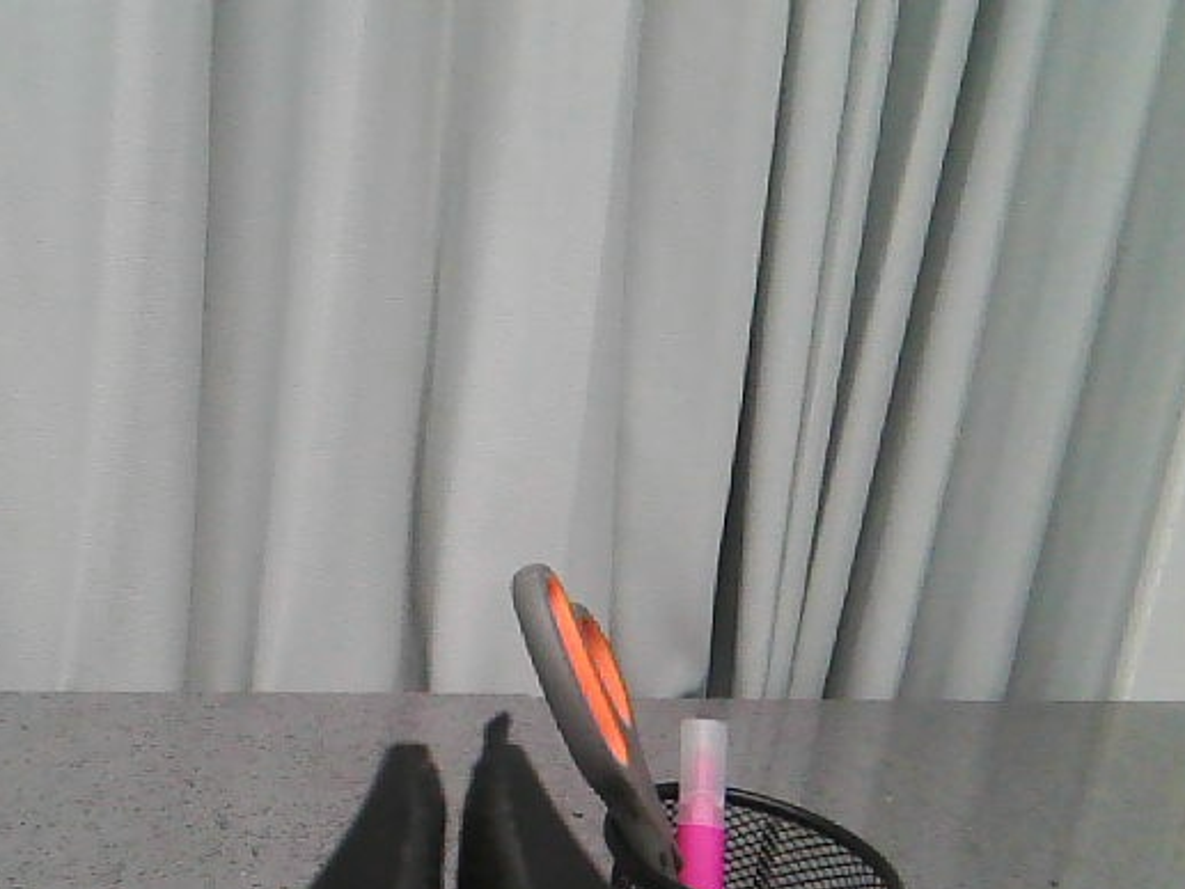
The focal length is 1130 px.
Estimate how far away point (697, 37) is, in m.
0.704
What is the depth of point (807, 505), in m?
0.806
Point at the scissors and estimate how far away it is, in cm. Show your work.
Location: (574, 654)
Opposite edges: (536, 565), (657, 869)
Span in pixels = sqrt((657 - 536)^2 + (869 - 565)^2) = 327 px
Actual span: about 9.5 cm
Distance = focal length * actual span / span in pixels = 1130 * 9.5 / 327 = 32.8 cm
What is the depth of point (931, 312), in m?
0.806
